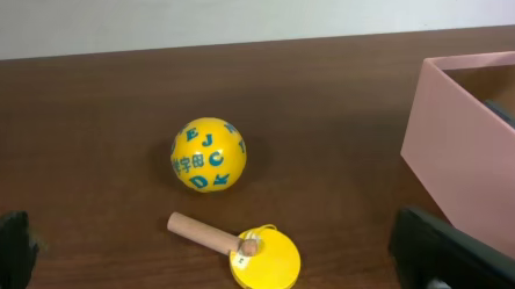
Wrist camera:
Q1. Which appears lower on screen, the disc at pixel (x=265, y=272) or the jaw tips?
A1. In the image, the disc at pixel (x=265, y=272) appears lower than the jaw tips.

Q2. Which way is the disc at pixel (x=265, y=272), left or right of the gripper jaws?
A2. Easy: right.

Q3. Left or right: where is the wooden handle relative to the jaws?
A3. Should be left.

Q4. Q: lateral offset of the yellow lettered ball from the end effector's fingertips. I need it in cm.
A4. Approximately 0.5 centimeters left.

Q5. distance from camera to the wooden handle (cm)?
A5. It's 28.7 centimeters away.

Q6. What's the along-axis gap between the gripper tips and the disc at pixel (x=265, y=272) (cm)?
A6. 10.6 centimeters ahead.

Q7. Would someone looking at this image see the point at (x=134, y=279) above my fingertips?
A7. No.

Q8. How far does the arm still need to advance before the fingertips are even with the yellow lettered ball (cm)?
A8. That'd be 18.1 centimeters.

